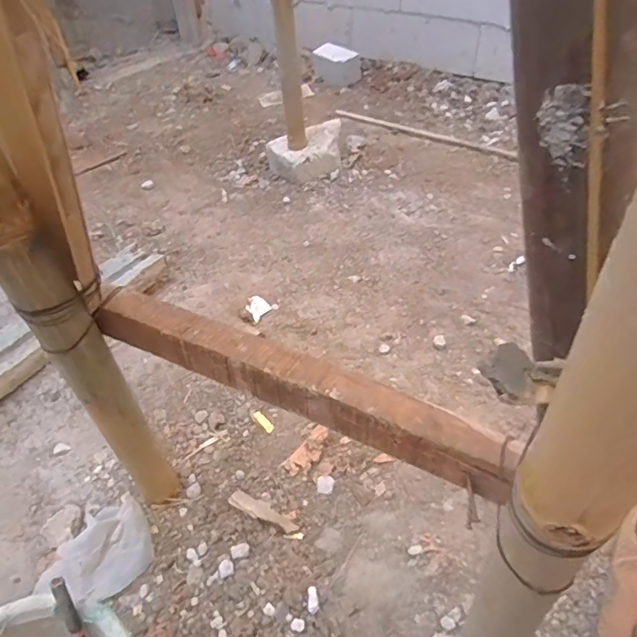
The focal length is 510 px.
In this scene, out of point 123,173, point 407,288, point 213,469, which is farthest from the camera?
point 123,173

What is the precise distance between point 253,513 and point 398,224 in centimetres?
87.7

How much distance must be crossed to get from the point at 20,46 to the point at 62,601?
0.550 meters

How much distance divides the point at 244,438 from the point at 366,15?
2160mm

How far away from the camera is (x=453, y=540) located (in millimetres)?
787

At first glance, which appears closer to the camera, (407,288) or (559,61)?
(559,61)

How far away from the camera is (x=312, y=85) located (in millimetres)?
2370

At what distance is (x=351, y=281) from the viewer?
1.236m

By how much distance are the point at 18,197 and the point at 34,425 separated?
27.89 inches

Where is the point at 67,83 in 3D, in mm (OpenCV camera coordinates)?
(-1195, -1123, 2423)

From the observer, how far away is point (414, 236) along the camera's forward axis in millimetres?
1340

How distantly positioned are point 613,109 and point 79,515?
3.015 ft

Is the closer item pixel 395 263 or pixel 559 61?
pixel 559 61

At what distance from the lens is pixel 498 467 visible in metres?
0.377

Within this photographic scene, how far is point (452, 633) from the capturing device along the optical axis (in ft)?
2.299

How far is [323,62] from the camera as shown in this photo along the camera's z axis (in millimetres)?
2318

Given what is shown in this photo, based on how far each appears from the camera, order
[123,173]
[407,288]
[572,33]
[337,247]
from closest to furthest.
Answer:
[572,33], [407,288], [337,247], [123,173]

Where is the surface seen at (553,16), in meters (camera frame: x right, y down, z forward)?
(0.082, -0.106, 0.178)

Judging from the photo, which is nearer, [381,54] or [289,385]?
[289,385]

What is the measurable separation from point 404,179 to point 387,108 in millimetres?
580

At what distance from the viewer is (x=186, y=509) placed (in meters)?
0.839

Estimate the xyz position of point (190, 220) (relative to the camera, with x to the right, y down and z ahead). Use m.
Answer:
(-0.373, -0.285, 1.475)

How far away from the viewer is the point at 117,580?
0.782 meters
